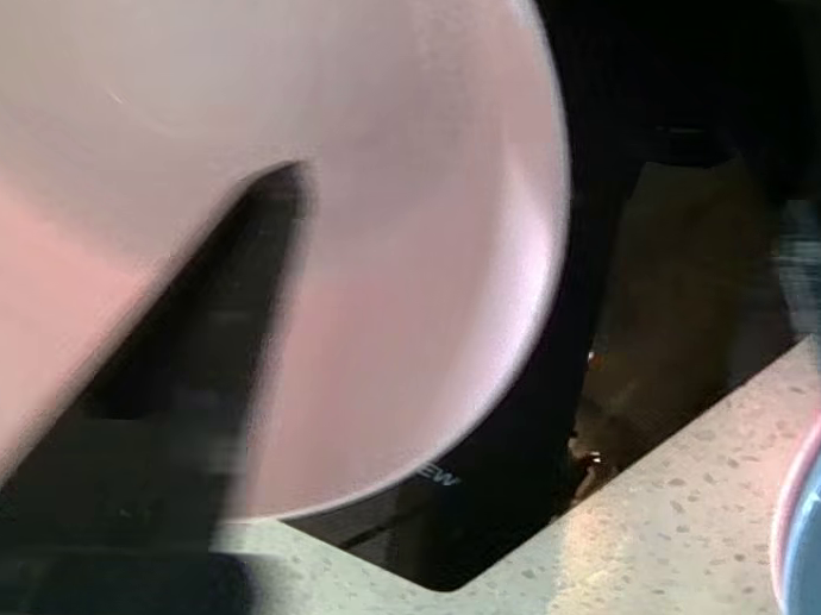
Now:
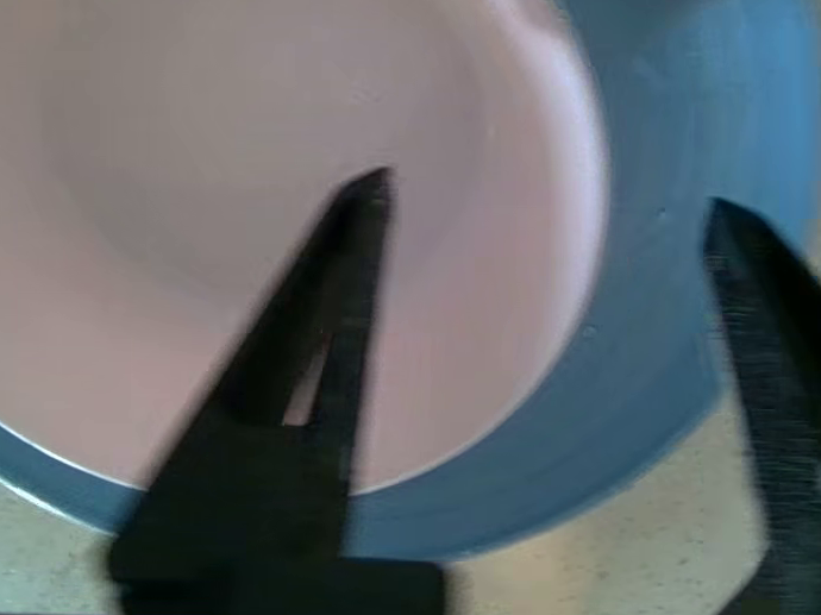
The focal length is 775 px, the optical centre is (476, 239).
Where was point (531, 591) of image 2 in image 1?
out of view
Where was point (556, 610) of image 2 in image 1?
out of view
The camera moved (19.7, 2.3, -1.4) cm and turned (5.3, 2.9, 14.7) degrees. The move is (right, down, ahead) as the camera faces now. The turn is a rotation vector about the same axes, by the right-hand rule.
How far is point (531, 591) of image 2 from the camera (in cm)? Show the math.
Same point in image 1: out of view, so can't triangulate
Depth ≈ 25.9 cm
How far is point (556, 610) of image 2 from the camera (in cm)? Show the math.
Same point in image 1: out of view, so can't triangulate
Depth ≈ 26.7 cm
